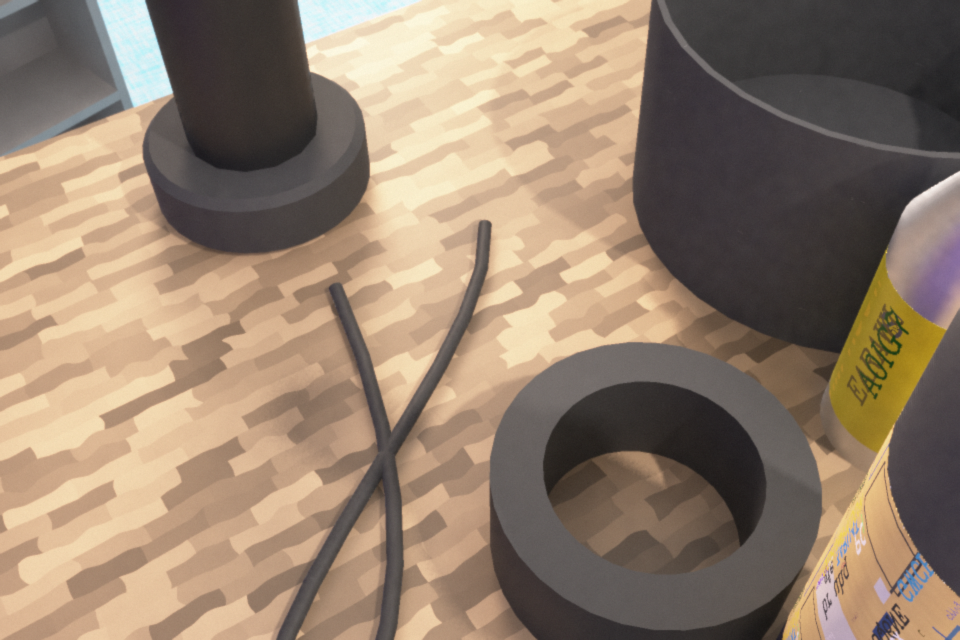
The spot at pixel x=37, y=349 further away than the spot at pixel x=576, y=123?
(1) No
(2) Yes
(1)

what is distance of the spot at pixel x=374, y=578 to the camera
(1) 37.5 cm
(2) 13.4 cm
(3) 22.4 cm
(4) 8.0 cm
(1)

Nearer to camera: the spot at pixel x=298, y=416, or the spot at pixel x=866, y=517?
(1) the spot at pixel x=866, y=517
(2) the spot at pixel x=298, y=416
(1)

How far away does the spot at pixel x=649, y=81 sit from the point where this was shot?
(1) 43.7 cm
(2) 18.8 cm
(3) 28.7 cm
(1)

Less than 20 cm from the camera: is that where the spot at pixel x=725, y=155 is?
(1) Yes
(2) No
(2)

